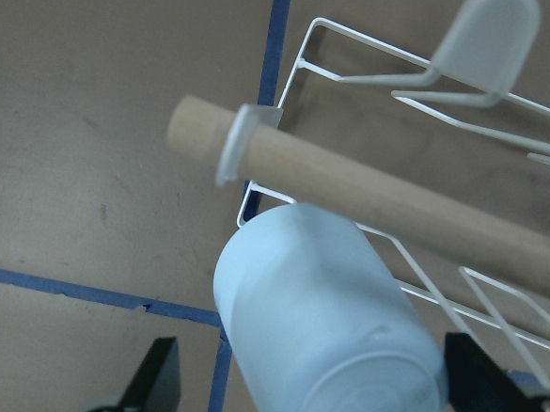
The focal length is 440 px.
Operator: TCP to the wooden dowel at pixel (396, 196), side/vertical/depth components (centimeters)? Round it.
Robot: right by 1; up by 6; back by 6
